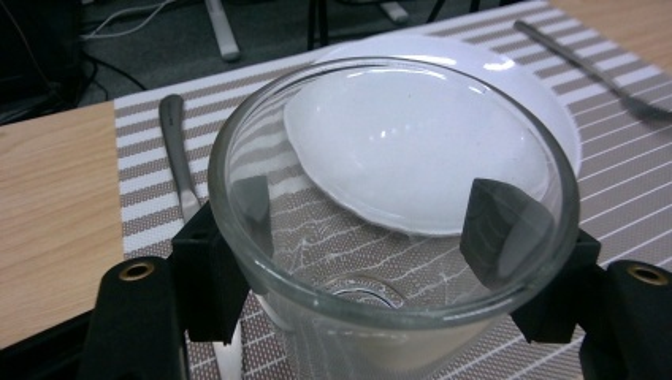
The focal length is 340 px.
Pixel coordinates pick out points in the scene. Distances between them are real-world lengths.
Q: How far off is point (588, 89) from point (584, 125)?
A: 5.0 cm.
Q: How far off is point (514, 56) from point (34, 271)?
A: 39.7 cm.
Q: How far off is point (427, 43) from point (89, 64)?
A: 139.1 cm.
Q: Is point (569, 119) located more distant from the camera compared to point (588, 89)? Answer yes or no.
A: No.
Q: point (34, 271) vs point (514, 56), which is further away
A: Point (514, 56).
